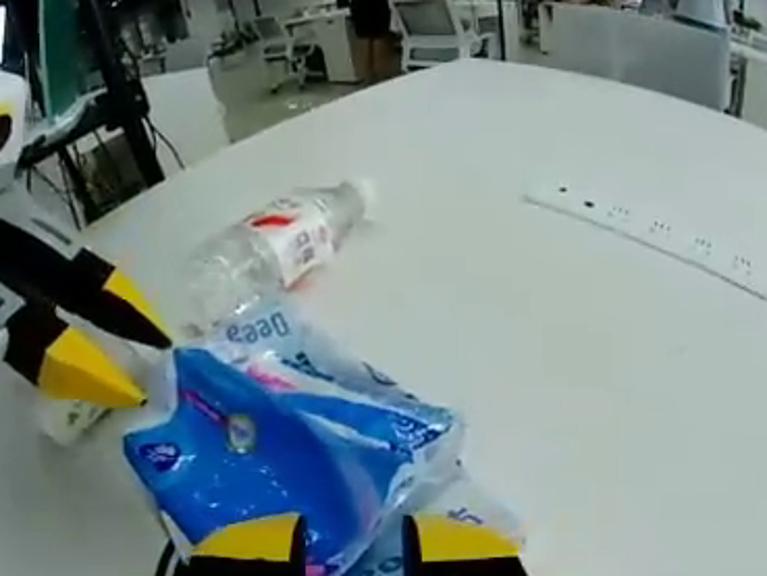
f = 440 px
Edge to edge, the small plastic bottle at (260, 258) spans 6 centimetres.
Measured from the camera, the white power strip at (647, 227) is 31 centimetres away.
The camera depth at the small plastic bottle at (260, 258) is 29 centimetres.
